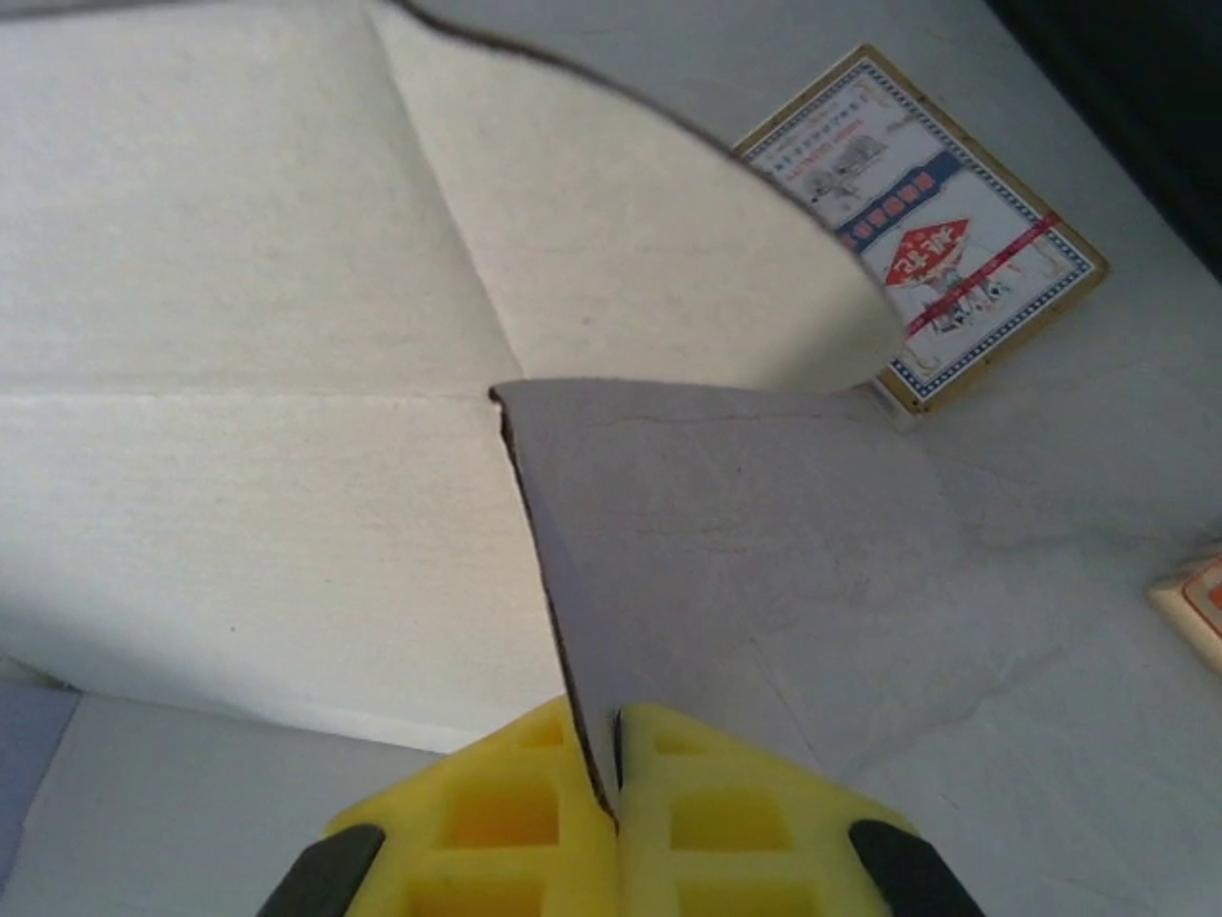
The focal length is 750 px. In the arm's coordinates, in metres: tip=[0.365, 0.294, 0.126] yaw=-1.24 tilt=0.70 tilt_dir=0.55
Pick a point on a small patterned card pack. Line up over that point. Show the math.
Small patterned card pack: at (927, 230)
Where the gripper would land: (687, 683)
Gap right in the image ≈ 0.066 m
Gap up in the image ≈ 0.112 m
Image right, in the arm's axes = (cos(yaw), sin(yaw)) = (cos(-1.24), sin(-1.24)) = (0.325, -0.946)
Image up, in the arm's axes = (-sin(yaw), cos(yaw)) = (0.946, 0.325)
Move = gap right × image right + gap up × image up = 0.066 × (0.325, -0.946) + 0.112 × (0.946, 0.325) = (0.127, -0.026) m
Target = tip + move = (0.365, 0.294) + (0.127, -0.026) = (0.492, 0.268) m
Length of the move = √(0.127² + (-0.026)²) = 0.130 m
Lined up already (within 0.02 m)? 0.130 ≥ 0.02, so no
